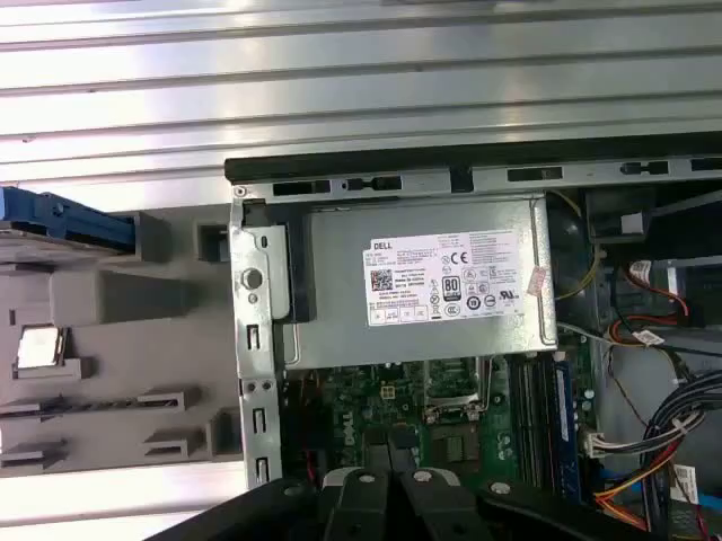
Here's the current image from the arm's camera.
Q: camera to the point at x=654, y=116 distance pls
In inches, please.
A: 15.3 in
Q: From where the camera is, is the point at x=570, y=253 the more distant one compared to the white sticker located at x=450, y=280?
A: Yep
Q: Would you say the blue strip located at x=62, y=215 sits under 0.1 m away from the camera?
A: Nope
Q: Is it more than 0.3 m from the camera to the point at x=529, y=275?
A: Nope
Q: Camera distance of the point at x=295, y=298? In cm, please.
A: 21.0 cm
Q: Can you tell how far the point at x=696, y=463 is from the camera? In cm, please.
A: 38.1 cm
